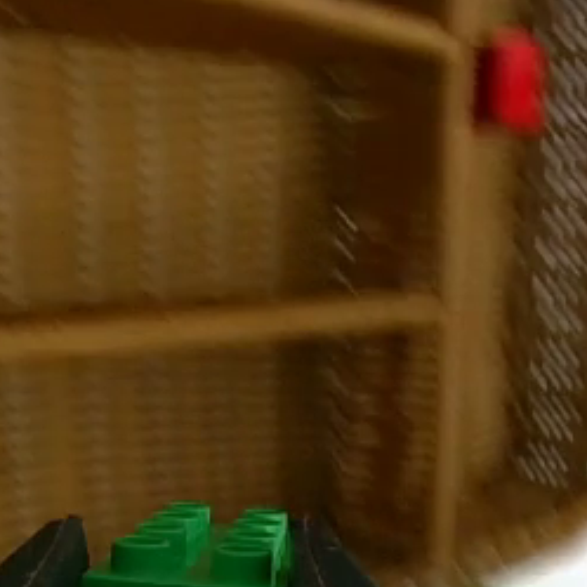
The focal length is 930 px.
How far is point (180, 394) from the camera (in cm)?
30.7
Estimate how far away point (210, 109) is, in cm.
29.6
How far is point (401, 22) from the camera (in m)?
0.271
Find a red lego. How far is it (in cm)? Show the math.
Position in the image: (510, 64)
Edges: (509, 29), (509, 128)
Size in pixels = 128 - 29 = 99 px
Real size: about 3.6 cm
Depth = focal length * real size / size in pixels = 930 * 3.6 / 99 = 33.8 cm
